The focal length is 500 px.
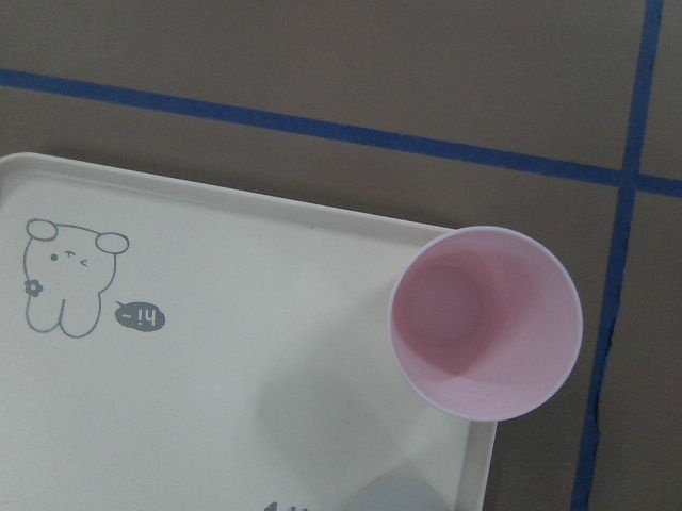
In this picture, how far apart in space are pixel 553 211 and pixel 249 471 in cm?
22.4

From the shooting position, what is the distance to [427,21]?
283 millimetres

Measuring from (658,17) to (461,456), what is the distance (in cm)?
27.3

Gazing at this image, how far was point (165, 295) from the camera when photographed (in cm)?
27.9

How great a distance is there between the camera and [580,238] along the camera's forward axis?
0.28 metres

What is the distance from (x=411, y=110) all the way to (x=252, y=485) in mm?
229

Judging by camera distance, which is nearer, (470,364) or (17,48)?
(470,364)

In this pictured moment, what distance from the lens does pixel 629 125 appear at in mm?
280

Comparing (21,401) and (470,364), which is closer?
(470,364)

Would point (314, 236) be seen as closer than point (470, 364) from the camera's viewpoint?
No

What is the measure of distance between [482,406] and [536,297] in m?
0.05

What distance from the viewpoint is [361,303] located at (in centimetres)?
27.7

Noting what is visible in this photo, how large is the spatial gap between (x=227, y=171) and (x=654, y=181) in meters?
0.24

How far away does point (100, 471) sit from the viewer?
0.905 ft

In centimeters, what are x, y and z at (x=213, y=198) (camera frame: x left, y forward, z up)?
(7.1, 27.7, 3.4)

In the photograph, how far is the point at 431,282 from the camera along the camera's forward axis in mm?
273

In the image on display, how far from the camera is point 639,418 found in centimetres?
27.5

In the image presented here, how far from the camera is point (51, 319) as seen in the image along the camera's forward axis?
27.9cm

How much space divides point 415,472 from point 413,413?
3.2 centimetres

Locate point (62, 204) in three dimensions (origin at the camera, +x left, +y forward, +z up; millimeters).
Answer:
(158, 280, 30)

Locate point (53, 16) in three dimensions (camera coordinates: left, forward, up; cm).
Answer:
(16.7, 28.6, 14.1)
